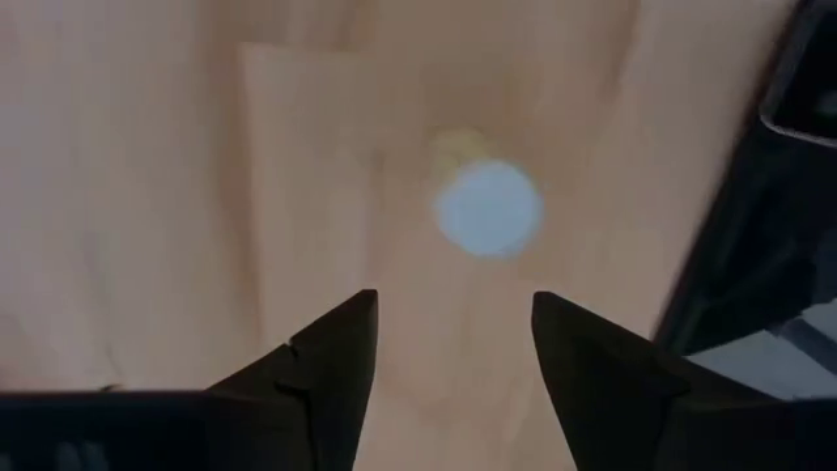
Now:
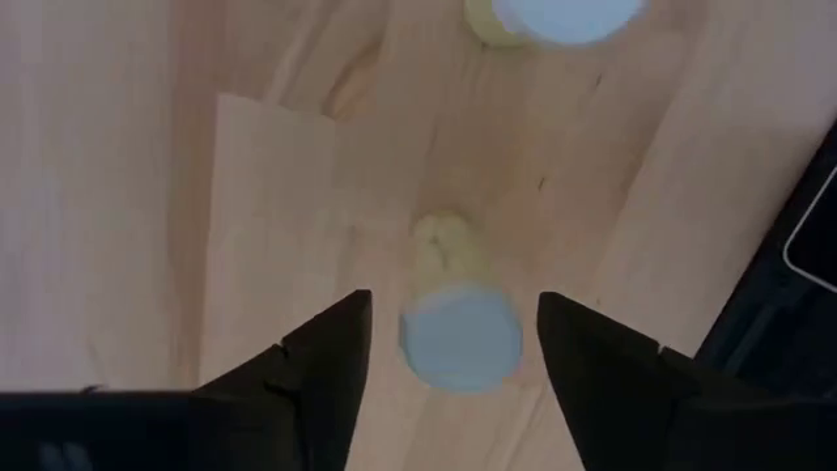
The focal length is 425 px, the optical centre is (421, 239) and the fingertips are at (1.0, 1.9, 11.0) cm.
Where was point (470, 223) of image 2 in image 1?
[479, 134]
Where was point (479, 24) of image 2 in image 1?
out of view
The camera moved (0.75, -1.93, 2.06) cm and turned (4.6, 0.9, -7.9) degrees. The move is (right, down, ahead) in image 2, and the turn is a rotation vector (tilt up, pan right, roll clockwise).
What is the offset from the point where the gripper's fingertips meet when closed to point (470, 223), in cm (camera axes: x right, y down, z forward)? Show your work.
In image 1: (479, 134)
Lens distortion: small
Without the rotation = (479, 134) rotated by (-4.6, -0.9, 7.9) degrees = (483, 178)
Disparity in y = 178 - 223 = -45 px
Pixels from centre = 178 - 239 = -61 px
Depth = (focal length * move down - pixels from centre * move ahead) / disparity = (425 * (-1.93) - (-61) * 2.06) / (-45) = (-820.25 - (-125.66)) / (-45) = -694.59 / (-45) = 15.4 cm
Right of the camera = (x - centre x) * depth / focal length = (470 - 421) * 15.4 / 425 = 1.8 cm
Down from the camera = (y - centre y) * depth / focal length = (223 - 239) * 15.4 / 425 = -0.6 cm
From the fingertips = (right, down, depth) - fingertips = (1.8, -0.6, 15.4) - (1.0, 1.9, 11.0) = (0.8, -2.5, 4.4) cm
Between the fingers? no
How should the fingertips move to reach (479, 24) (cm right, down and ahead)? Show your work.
In image 1: out of view, so can't triangulate
Depth: about 12.5 cm
Right of the camera = (x - centre x) * depth / focal length = (479 - 421) * 12.5 / 425 = 1.7 cm
Down from the camera = (y - centre y) * depth / focal length = (24 - 239) * 12.5 / 425 = -6.3 cm
From the fingertips = (right, down, depth) - fingertips = (1.7, -6.3, 12.5) - (1.0, 1.9, 11.0) = (0.7, -8.2, 1.5) cm
Between the fingers? no
